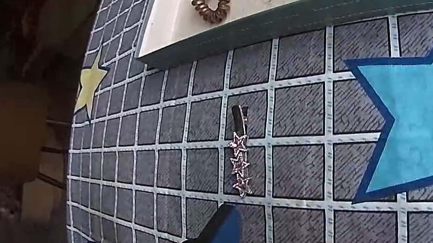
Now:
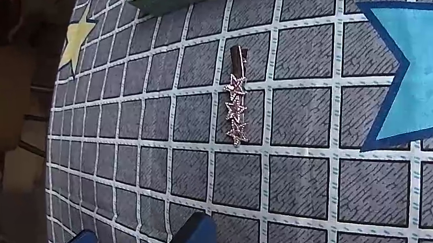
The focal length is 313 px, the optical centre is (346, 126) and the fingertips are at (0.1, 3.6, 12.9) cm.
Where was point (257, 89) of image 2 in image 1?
[258, 145]
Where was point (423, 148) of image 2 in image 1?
[408, 199]
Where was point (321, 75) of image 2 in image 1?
[314, 132]
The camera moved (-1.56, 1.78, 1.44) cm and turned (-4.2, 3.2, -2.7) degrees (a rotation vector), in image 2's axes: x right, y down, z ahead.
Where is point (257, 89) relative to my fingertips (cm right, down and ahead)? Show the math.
In image 1: (258, 145)
Lens distortion: small
Without the rotation = (258, 145) rotated by (4.2, -3.2, 2.7) degrees = (239, 118)
Parallax in y = 118 - 89 = 29 px
Pixels from centre = 118 - 126 = -8 px
Depth = (focal length × move down - pixels from centre × move ahead) / parallax = (313 × 1.78 - (-8) × 1.44) / 29 = (557.14 - (-11.52)) / 29 = 568.66 / 29 = 19.6 cm
Right of the camera ≈ -5.8 cm
Down from the camera ≈ -2.4 cm
From the fingertips = (right, down, depth) - fingertips = (-5.8, -2.4, 19.6) - (0.1, 3.6, 12.9) = (-5.9, -6.0, 6.7) cm
Between the fingers? no
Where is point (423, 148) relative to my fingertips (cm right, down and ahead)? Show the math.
In image 1: (408, 199)
Lens distortion: small
Without the rotation = (408, 199) rotated by (4.2, -3.2, 2.7) degrees = (386, 177)
Parallax in x = 386 - 423 = -37 px
Pixels from centre = 386 - 346 = 40 px
Depth = (focal length × move right - pixels from centre × move ahead) / parallax = (313 × (-1.56) - 40 × 1.44) / (-37) = (-488.28 - 57.6) / (-37) = -545.88 / (-37) = 14.8 cm
Right of the camera = (x - centre x) × depth / focal length = (423 - 346) × 14.8 / 313 = 3.6 cm
Down from the camera = (y - centre y) × depth / focal length = (148 - 126) × 14.8 / 313 = 1.0 cm
From the fingertips = (right, down, depth) - fingertips = (3.6, 1.0, 14.8) - (0.1, 3.6, 12.9) = (3.5, -2.6, 1.9) cm
Between the fingers? no
